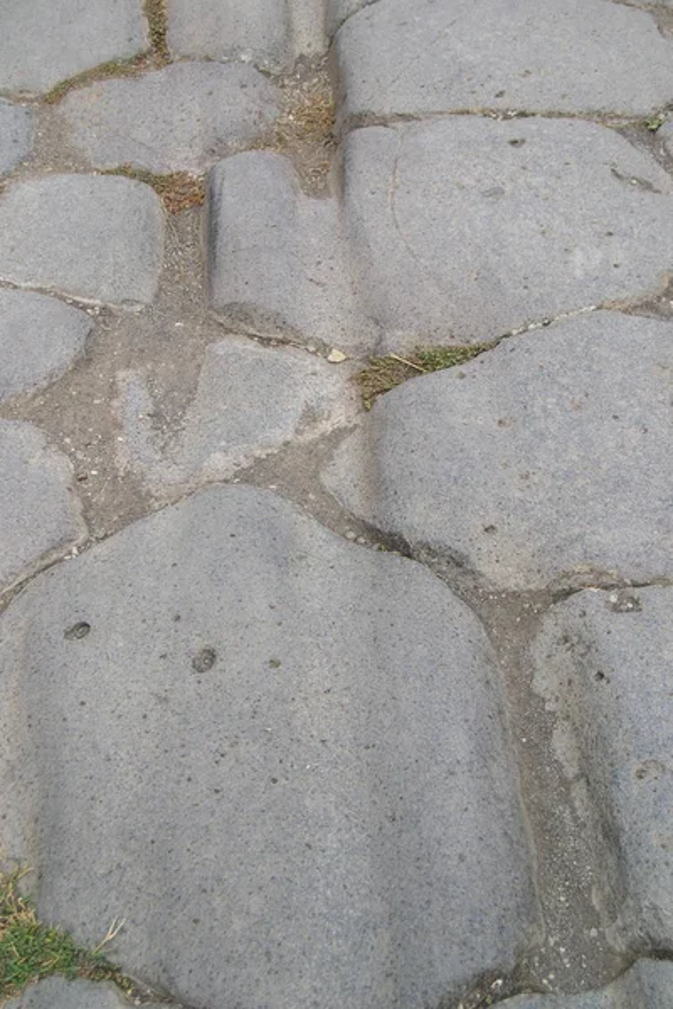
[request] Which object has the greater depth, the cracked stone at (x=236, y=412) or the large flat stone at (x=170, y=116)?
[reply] large flat stone
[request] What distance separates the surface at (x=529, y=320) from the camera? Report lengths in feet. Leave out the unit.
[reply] 11.2
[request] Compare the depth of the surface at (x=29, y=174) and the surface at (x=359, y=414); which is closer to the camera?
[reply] surface at (x=359, y=414)
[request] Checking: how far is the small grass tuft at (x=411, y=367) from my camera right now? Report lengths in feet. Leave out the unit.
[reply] 11.1
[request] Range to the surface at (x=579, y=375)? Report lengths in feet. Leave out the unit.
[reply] 10.8
